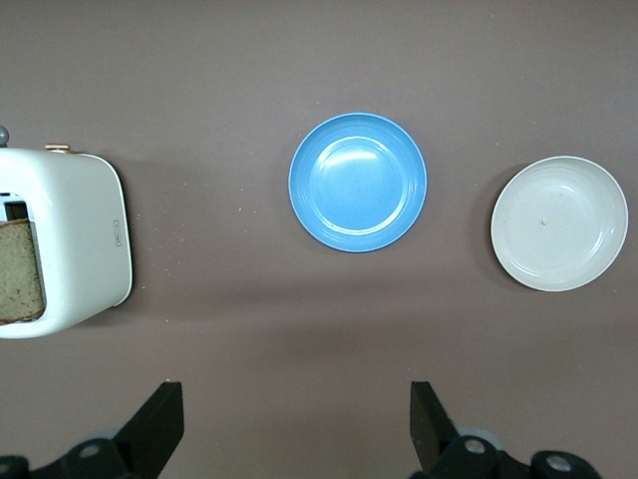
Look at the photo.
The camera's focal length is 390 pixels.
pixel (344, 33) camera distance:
21.6 inches.
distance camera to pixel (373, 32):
21.5 inches.
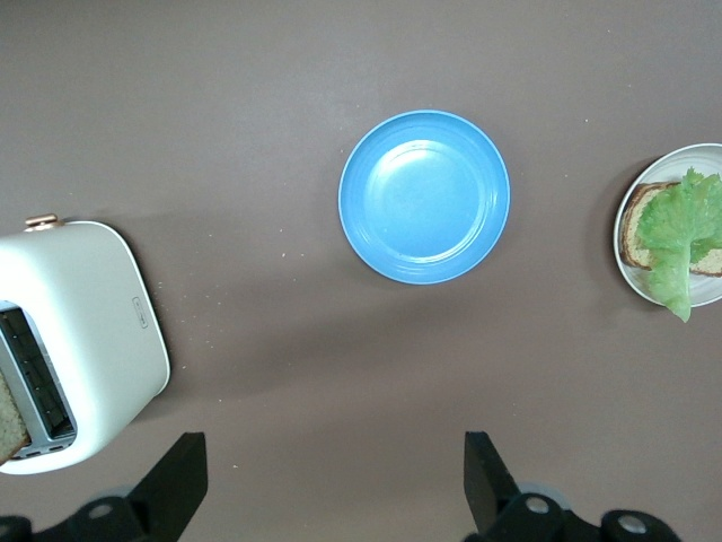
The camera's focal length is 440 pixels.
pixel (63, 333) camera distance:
15.2 inches.
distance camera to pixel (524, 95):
19.8 inches.
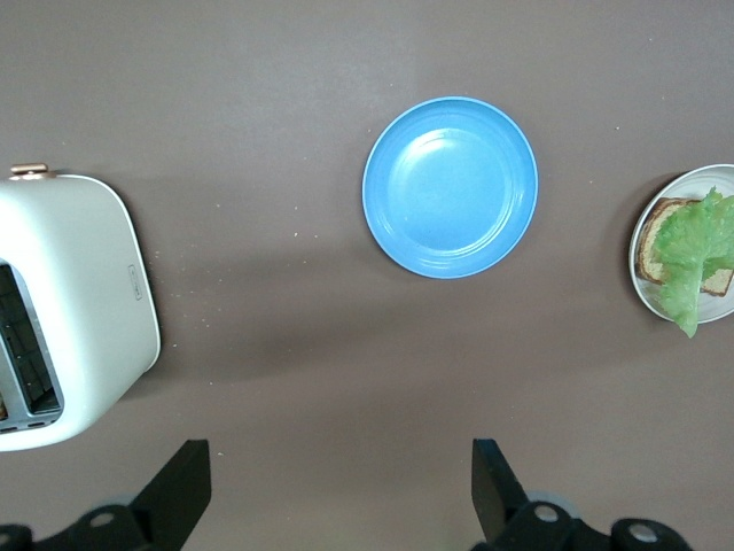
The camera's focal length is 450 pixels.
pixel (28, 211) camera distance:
13.3 inches.
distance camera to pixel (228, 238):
19.9 inches.
